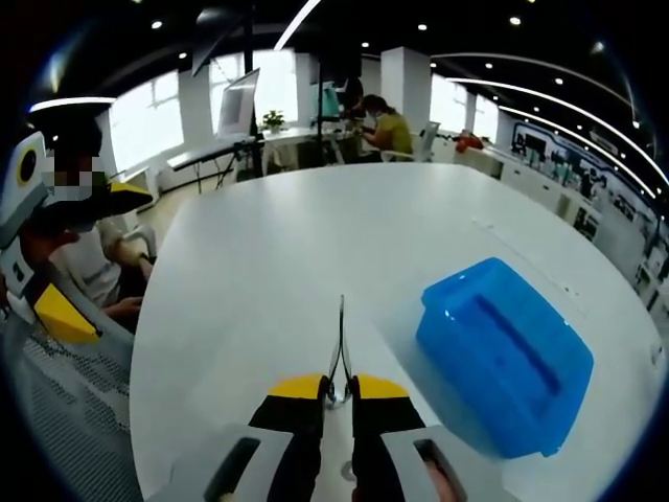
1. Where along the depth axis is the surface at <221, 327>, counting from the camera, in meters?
Approximately 0.191 m
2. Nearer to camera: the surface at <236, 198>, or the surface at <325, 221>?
The surface at <325, 221>
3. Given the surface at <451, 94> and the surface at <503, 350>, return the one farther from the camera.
The surface at <451, 94>
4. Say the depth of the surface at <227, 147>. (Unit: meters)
Approximately 0.512 m
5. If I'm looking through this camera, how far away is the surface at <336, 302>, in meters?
Approximately 0.220 m
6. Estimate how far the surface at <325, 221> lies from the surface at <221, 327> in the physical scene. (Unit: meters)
Approximately 0.233 m
